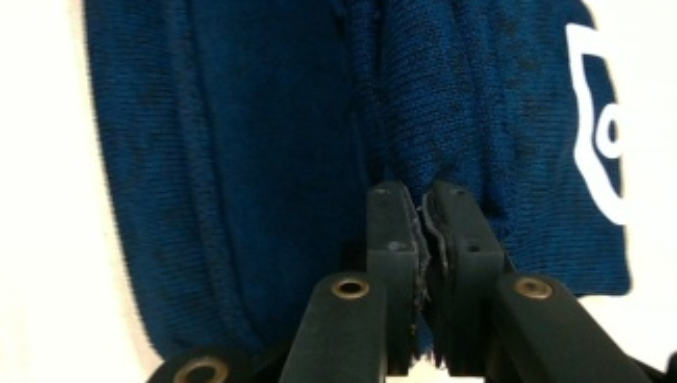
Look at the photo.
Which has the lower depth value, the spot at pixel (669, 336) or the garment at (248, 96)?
The garment at (248, 96)
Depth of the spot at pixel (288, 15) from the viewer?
0.175 meters
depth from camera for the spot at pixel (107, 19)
0.157 meters
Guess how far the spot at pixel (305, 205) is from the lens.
0.166 meters
